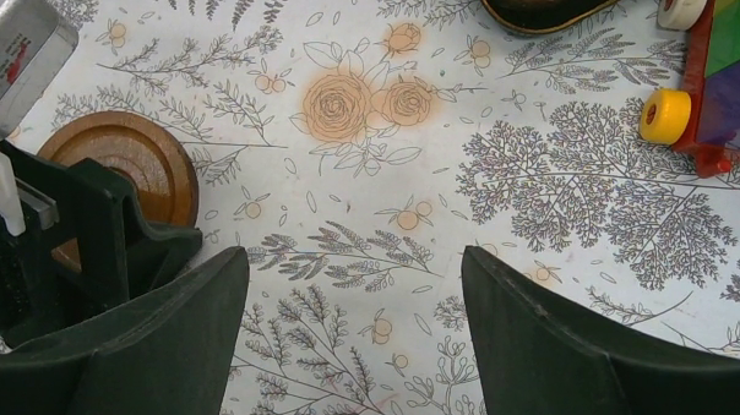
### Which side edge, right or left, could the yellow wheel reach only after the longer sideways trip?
left

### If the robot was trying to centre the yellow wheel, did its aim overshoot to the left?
yes

